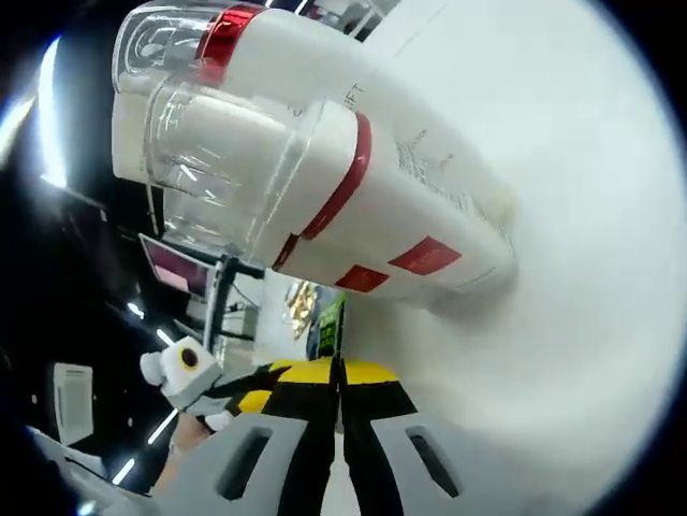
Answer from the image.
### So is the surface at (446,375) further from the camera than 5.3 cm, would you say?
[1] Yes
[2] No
1

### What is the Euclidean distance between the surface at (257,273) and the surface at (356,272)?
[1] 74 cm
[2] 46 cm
1

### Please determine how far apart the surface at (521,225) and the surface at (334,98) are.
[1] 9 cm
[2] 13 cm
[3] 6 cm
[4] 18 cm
1

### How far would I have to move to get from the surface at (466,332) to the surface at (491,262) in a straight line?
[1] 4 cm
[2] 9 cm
1

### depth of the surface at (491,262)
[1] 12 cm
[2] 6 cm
2

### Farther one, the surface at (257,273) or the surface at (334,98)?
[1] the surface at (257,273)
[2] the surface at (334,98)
1

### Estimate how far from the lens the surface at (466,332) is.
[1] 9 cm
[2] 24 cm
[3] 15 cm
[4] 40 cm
1

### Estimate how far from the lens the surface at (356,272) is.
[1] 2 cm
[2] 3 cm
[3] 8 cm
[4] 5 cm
3

